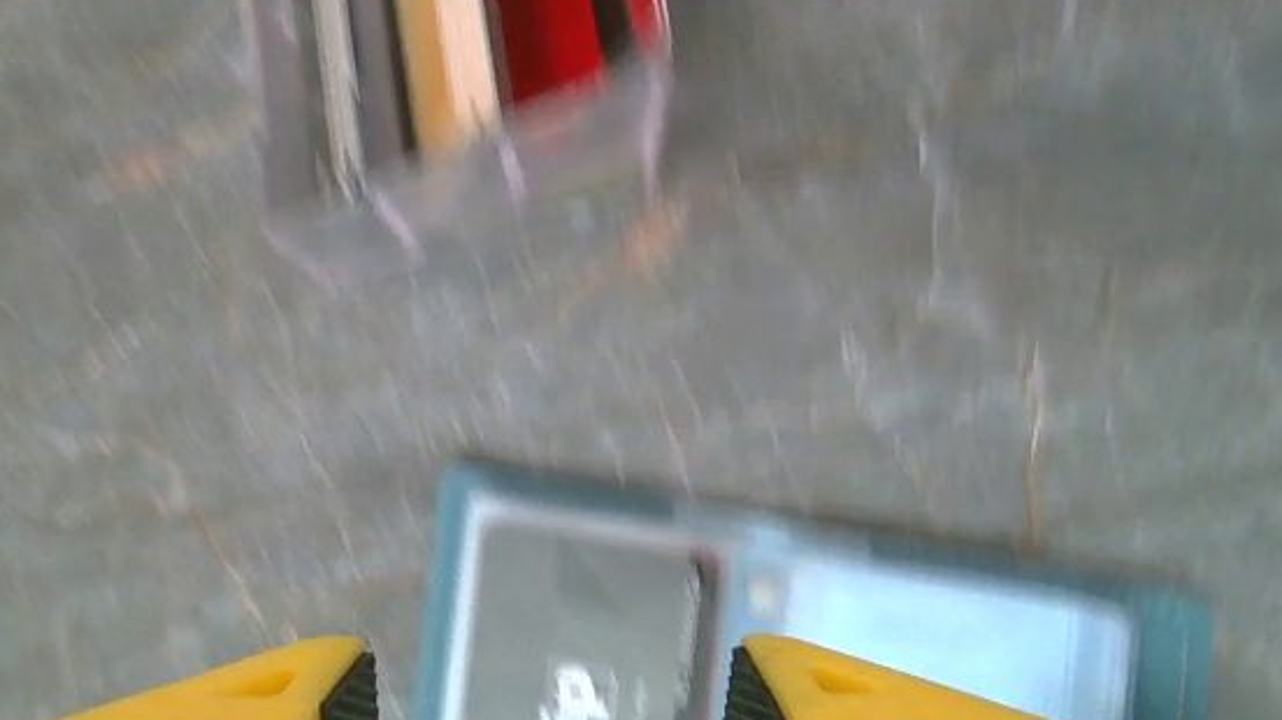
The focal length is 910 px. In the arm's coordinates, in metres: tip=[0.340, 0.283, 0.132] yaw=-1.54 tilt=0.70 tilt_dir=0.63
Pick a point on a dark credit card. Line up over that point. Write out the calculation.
Dark credit card: at (588, 707)
Going straight down, the gripper lands at: (764, 554)
Error right in the image ≈ -0.039 m
Error up in the image ≈ -0.034 m
Image right, in the arm's axes = (cos(yaw), sin(yaw)) = (cos(-1.54), sin(-1.54)) = (0.031, -1.000)
Image up, in the arm's axes = (-sin(yaw), cos(yaw)) = (1.000, 0.031)
Move = error right × image right + error up × image up = -0.039 × (0.031, -1.000) + (-0.034) × (1.000, 0.031) = (-0.035, 0.038) m
Goal = tip + move = (0.340, 0.283) + (-0.035, 0.038) = (0.305, 0.321) m
Distance to move = √((-0.035)² + 0.038²) = 0.052 m
Lined up before moving (within 0.02 m)? 0.052 ≥ 0.02, so no
